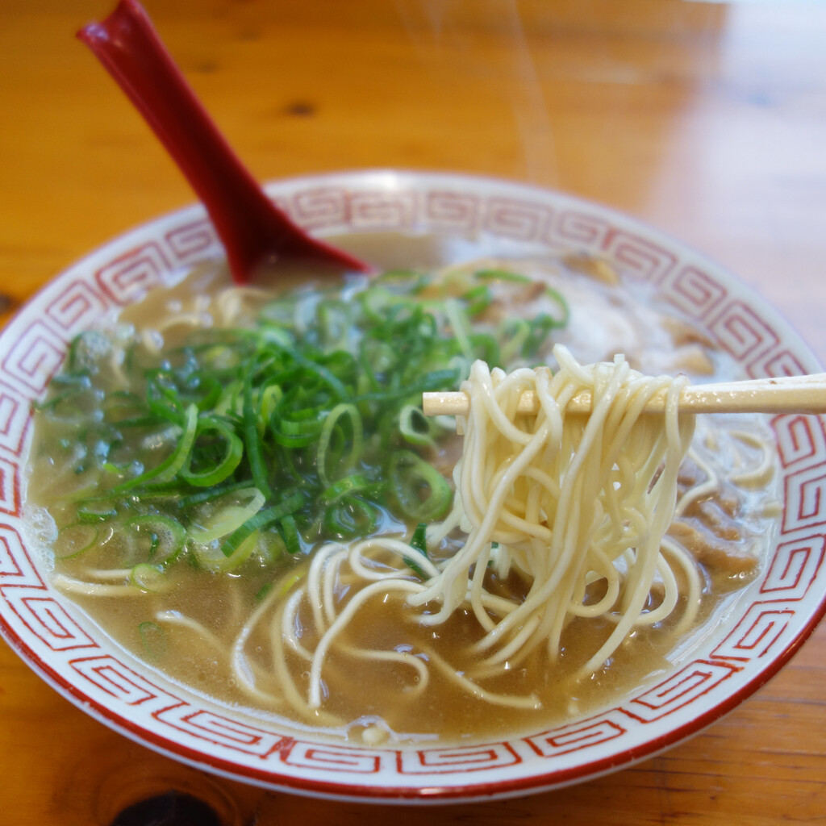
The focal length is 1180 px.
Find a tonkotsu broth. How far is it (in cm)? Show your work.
Location: (386, 618)
Edge pixels: (80, 600), (768, 468)
Size in the image = √((768 - 80)² + (600 - 468)²) = 701 px
Physical size ≈ 16.7 cm
Depth = focal length × physical size / size in the image = 1180 × 16.7 / 701 = 28.1 cm
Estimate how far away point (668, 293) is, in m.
0.363
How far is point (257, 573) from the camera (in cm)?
28.6
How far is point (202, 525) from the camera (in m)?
0.289
